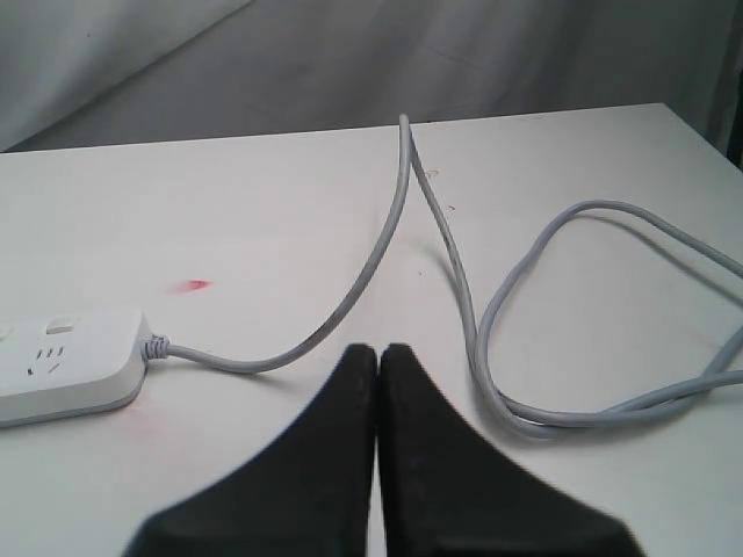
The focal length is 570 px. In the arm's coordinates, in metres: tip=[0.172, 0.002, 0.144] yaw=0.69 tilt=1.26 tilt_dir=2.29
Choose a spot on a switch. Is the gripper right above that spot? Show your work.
Switch: pixel (65, 324)
Spot straight below the gripper: below the image
Offset right in the image ≈ -0.209 m
Offset up in the image ≈ 0.192 m
Image right, in the arm's axes = (cos(yaw), sin(yaw)) = (cos(0.69), sin(0.69)) = (0.771, 0.637)
Image up, in the arm's axes = (-sin(yaw), cos(yaw)) = (-0.637, 0.771)
Move = offset right * image right + offset up * image up = -0.209 * (0.771, 0.637) + 0.192 * (-0.637, 0.771) = (-0.283, 0.015) m
New position = tip + move = (0.172, 0.002) + (-0.283, 0.015) = (-0.111, 0.017) m
Length of the move = sqrt((-0.283)^2 + 0.015^2) = 0.283 m
Lined up (within 0.02 m)? 0.283 >= 0.02, so no
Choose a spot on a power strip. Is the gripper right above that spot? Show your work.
Power strip: pixel (76, 364)
Spot straight below the gripper: below the image
Offset right in the image ≈ -0.186 m
Offset up in the image ≈ 0.155 m
Image right, in the arm's axes = (cos(yaw), sin(yaw)) = (cos(0.69), sin(0.69)) = (0.771, 0.637)
Image up, in the arm's axes = (-sin(yaw), cos(yaw)) = (-0.637, 0.771)
Move = offset right * image right + offset up * image up = -0.186 * (0.771, 0.637) + 0.155 * (-0.637, 0.771) = (-0.242, 0.001) m
New position = tip + move = (0.172, 0.002) + (-0.242, 0.001) = (-0.070, 0.003) m
Length of the move = sqrt((-0.242)^2 + 0.001^2) = 0.242 m
Lined up (within 0.02 m)? 0.242 >= 0.02, so no
